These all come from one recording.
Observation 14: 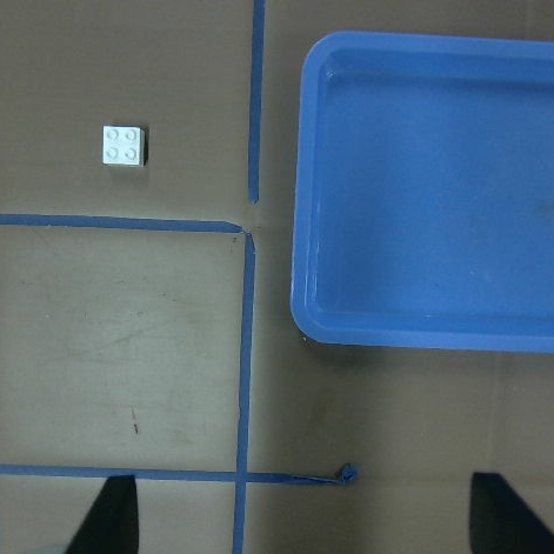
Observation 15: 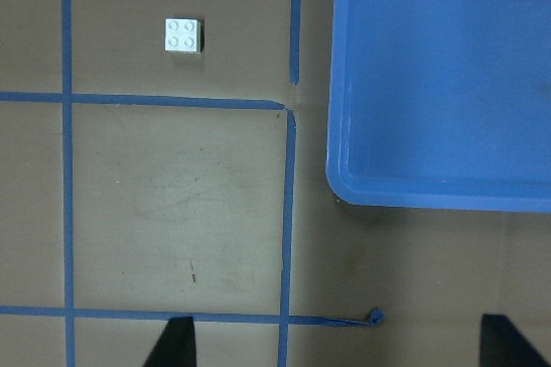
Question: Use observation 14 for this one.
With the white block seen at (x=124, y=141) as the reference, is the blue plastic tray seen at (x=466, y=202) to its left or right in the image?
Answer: right

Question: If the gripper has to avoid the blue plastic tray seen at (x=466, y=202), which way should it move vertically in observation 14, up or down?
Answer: down

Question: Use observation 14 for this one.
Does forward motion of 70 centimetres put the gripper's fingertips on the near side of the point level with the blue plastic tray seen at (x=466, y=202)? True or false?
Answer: False

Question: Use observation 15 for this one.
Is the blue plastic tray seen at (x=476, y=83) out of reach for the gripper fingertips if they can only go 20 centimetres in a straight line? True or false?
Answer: True

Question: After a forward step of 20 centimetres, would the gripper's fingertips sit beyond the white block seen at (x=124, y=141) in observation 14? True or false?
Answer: False

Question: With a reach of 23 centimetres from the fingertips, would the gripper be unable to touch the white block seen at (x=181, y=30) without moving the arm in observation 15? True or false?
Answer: True

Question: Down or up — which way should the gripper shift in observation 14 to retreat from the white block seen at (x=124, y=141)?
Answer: down

